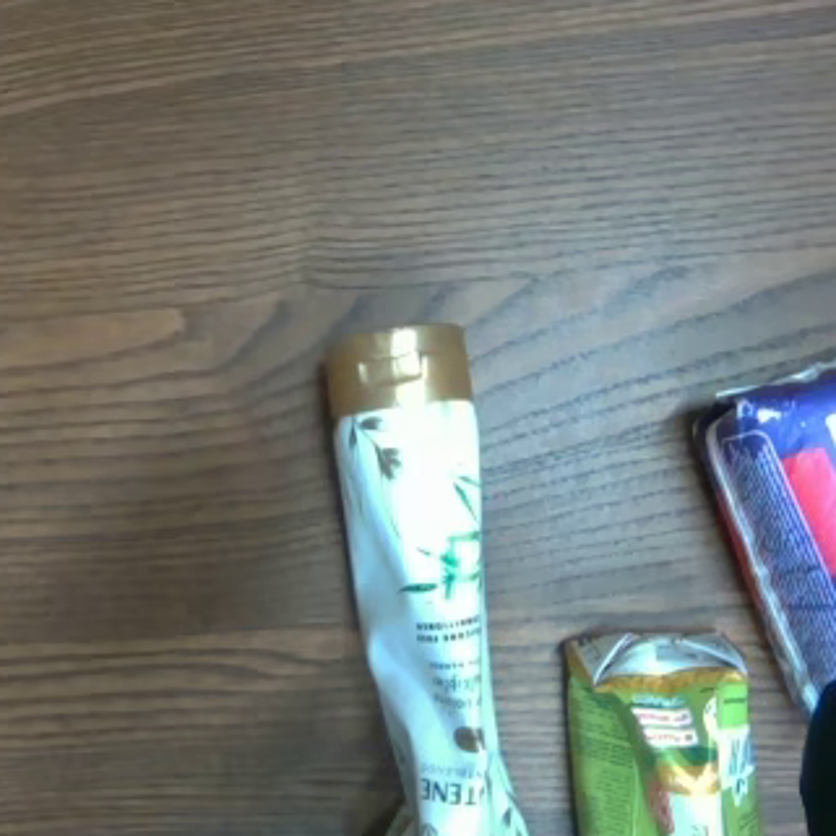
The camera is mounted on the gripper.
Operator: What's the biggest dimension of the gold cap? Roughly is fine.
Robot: 0.05 m
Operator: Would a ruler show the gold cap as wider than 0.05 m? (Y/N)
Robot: N
